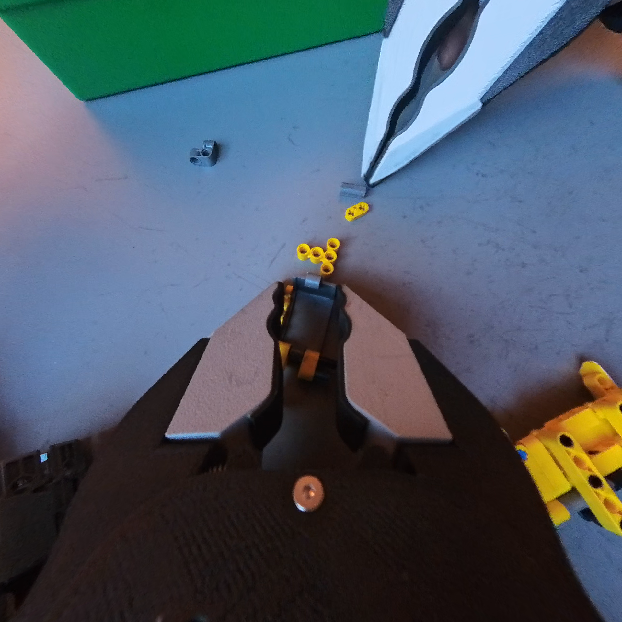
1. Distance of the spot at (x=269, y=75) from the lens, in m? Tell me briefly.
I'd estimate 0.192 metres.
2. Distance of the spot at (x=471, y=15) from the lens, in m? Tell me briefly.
I'd estimate 0.133 metres.
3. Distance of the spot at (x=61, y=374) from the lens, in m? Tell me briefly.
I'd estimate 0.140 metres.
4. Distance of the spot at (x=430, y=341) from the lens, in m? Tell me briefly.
I'd estimate 0.150 metres.
